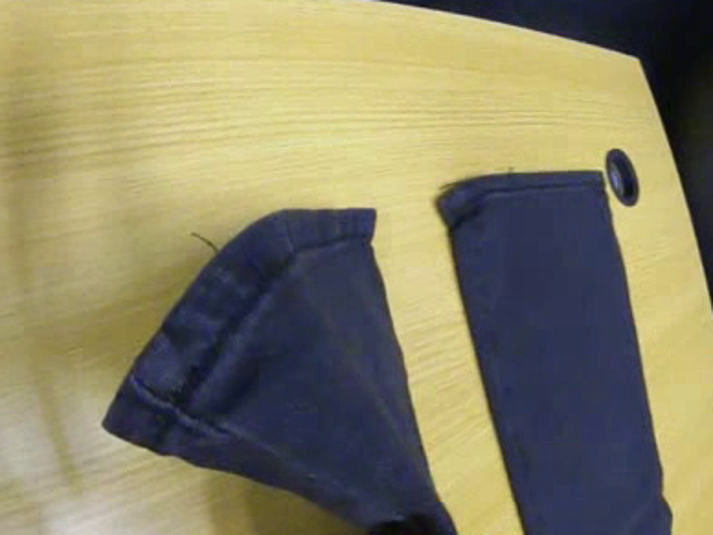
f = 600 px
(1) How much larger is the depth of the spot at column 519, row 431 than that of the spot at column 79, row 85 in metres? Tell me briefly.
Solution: Looks like 0.109m.
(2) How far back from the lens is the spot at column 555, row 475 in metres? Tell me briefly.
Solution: Depth: 0.343m.
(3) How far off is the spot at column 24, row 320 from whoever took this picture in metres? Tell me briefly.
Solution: 0.191m from the camera.
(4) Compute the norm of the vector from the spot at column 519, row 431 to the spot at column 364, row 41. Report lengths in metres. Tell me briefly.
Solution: Roughly 0.283m in a straight line.
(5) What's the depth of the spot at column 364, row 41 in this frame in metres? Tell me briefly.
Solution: Roughly 0.331m from the viewpoint.
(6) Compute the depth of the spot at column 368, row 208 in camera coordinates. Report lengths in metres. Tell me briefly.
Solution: Close to 0.298m.
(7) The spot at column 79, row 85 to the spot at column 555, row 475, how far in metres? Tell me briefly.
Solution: Somewhere around 0.366m.
